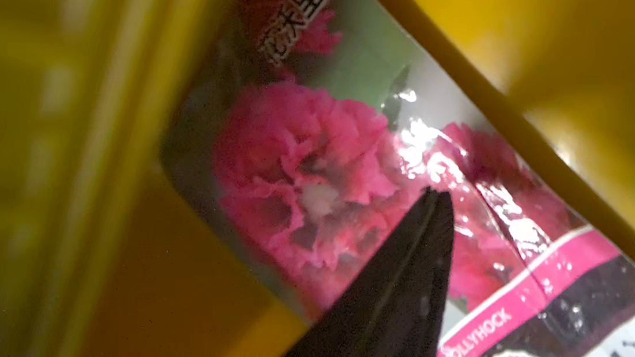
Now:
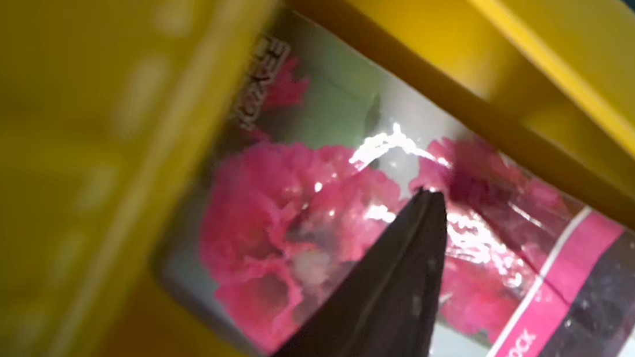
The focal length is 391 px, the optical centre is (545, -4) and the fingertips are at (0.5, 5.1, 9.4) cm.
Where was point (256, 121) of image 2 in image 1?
[284, 60]
